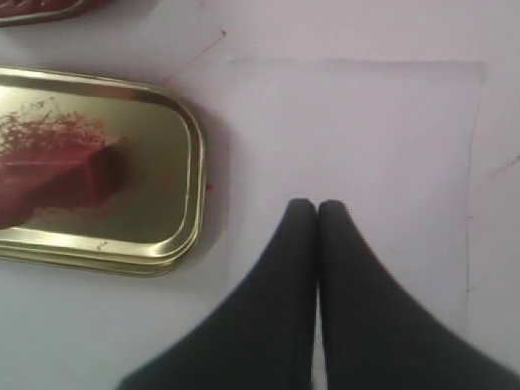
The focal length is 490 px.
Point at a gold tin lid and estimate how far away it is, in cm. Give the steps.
Location: (133, 225)
Endpoints: (86, 266), (106, 78)
Apparent span = sqrt((106 - 86)^2 + (266 - 78)^2) = 189 px
Real span ≈ 8.5 cm
Depth = focal length * real span / apparent span = 490 * 8.5 / 189 = 22.0 cm
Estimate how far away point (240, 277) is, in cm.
21.8
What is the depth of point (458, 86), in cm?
20.1
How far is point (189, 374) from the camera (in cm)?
6.1
